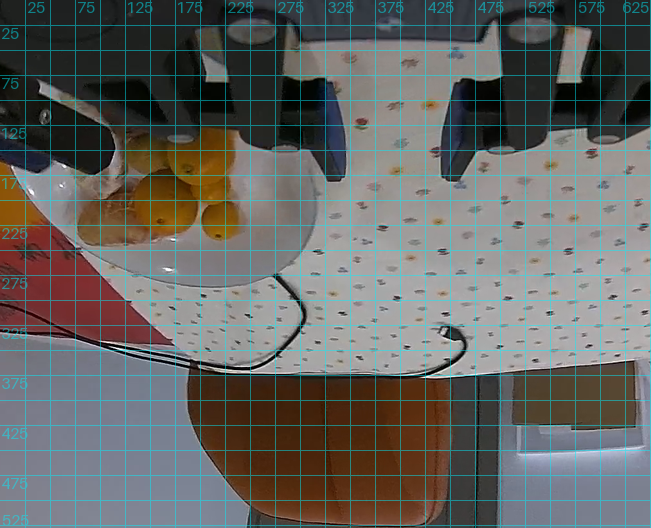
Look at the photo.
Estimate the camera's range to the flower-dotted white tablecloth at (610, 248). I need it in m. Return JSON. {"answer_m": 0.292}
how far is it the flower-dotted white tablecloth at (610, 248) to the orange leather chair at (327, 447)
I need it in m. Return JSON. {"answer_m": 0.522}
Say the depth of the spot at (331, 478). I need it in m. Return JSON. {"answer_m": 0.664}
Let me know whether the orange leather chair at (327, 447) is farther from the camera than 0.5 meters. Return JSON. {"answer": true}
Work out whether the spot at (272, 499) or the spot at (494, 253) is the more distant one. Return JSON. {"answer": "spot at (272, 499)"}
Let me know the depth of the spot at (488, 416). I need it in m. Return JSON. {"answer_m": 1.556}
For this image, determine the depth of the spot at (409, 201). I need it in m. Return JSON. {"answer_m": 0.291}
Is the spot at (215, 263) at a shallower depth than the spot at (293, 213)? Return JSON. {"answer": false}
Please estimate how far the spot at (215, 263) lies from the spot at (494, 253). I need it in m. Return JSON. {"answer_m": 0.196}
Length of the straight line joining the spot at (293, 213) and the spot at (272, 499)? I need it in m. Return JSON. {"answer_m": 0.593}
